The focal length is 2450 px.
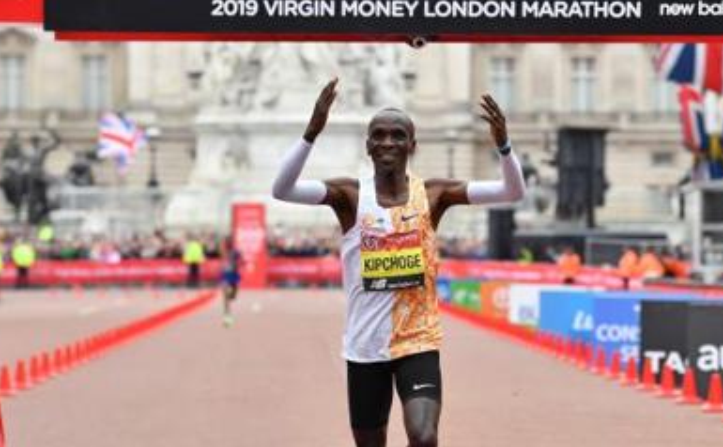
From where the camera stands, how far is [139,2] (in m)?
12.6

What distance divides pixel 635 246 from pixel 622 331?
89.3 ft

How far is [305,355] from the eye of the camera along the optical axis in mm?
33249

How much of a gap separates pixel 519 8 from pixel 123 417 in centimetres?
1043

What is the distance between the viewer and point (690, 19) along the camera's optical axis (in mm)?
12591

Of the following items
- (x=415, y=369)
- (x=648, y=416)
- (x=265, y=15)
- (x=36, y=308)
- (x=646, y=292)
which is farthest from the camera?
(x=36, y=308)

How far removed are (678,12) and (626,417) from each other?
9.77 meters

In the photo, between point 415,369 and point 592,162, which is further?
point 592,162

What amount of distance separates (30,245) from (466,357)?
46.1m

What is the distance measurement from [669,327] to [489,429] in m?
5.36

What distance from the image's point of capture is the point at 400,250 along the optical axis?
10601 mm

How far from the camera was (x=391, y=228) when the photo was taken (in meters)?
10.6

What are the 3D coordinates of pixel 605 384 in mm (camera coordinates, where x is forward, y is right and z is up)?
(27013, 2698, -1775)

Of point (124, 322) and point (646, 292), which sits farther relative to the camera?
point (124, 322)

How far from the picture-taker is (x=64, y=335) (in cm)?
4020

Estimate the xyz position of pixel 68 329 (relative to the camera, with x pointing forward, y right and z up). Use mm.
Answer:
(42673, -5094, -1845)

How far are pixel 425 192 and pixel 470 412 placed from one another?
39.5 ft

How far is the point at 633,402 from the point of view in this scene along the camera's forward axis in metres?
23.9

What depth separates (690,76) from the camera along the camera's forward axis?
167 ft

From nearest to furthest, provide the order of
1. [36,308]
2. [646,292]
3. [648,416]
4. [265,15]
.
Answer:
[265,15]
[648,416]
[646,292]
[36,308]

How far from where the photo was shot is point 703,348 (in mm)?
24465

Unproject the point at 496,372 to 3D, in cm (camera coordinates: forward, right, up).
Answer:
(2927, 162, -179)

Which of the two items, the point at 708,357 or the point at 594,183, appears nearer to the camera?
the point at 708,357
